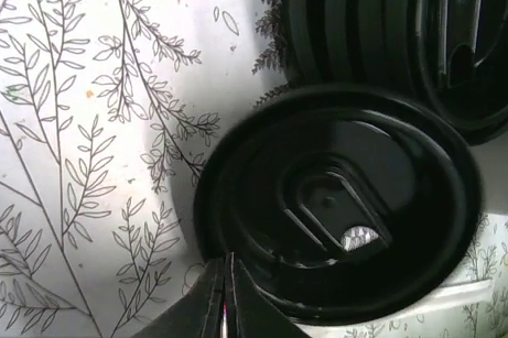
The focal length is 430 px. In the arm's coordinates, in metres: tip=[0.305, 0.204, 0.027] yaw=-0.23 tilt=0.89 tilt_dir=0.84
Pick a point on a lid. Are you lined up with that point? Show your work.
Lid: at (342, 192)
Going straight down, the gripper lands at: (205, 260)
Error right in the picture ≈ 0.039 m
Error up in the picture ≈ 0.026 m
Picture right, in the arm's axes = (cos(yaw), sin(yaw)) = (cos(-0.23), sin(-0.23)) = (0.974, -0.228)
Picture up, in the arm's axes = (-sin(yaw), cos(yaw)) = (0.228, 0.974)
Move = error right × picture right + error up × picture up = 0.039 × (0.974, -0.228) + 0.026 × (0.228, 0.974) = (0.044, 0.016) m
New position = tip + move = (0.305, 0.204) + (0.044, 0.016) = (0.349, 0.220) m
Length of the move = √(0.044² + 0.016²) = 0.047 m
Lined up (within 0.02 m)? 0.047 ≥ 0.02, so no
